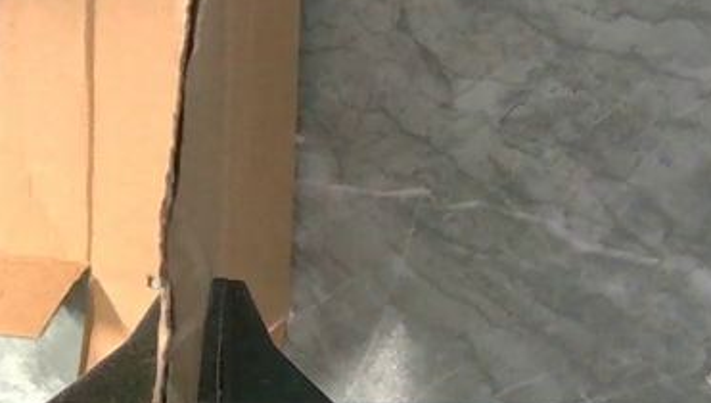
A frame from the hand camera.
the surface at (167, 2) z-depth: 27 cm.
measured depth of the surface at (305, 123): 25 cm.
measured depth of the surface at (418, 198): 23 cm.
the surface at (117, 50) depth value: 28 cm.
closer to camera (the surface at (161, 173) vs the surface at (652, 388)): The surface at (652, 388).
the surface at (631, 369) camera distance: 20 cm.
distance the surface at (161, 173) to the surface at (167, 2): 6 cm.
